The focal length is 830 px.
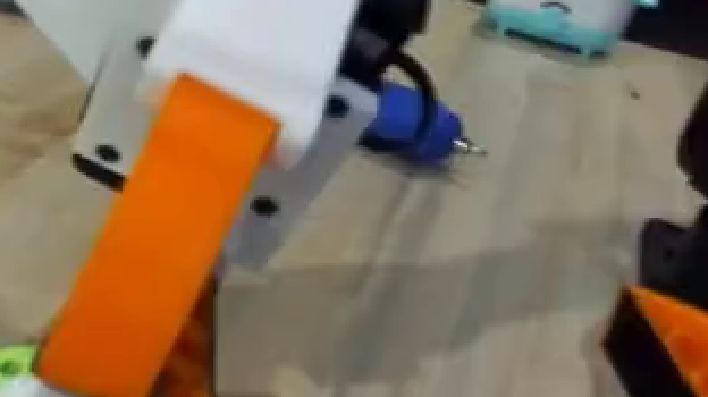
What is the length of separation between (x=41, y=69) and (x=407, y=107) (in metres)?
0.280

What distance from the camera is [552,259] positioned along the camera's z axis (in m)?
0.543

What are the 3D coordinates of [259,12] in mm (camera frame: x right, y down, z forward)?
(-19, -37, 167)

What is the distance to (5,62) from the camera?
624 millimetres

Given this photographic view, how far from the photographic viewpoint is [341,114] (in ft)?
0.672

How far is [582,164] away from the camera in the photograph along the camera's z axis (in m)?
0.668

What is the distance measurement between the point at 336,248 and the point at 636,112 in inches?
15.14

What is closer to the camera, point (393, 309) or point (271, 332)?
point (271, 332)

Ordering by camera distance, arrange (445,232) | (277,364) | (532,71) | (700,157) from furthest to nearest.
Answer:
1. (532,71)
2. (445,232)
3. (700,157)
4. (277,364)

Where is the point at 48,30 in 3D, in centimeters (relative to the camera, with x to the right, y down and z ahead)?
(-9.0, -5.0, 24.0)

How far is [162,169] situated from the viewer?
135mm

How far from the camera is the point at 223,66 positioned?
153 mm

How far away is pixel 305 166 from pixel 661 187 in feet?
1.661

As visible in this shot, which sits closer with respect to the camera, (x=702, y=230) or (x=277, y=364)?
(x=277, y=364)

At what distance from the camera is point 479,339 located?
0.459m

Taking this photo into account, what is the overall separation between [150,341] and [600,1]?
2.573 feet

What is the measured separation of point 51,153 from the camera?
1.726 ft

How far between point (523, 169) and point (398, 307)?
0.216m

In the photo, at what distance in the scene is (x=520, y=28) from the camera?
0.866 metres

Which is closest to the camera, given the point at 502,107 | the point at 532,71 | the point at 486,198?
the point at 486,198

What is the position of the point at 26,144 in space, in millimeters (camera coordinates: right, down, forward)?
(-217, -37, 530)

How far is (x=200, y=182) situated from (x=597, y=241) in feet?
1.558

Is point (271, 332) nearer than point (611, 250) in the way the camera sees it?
Yes
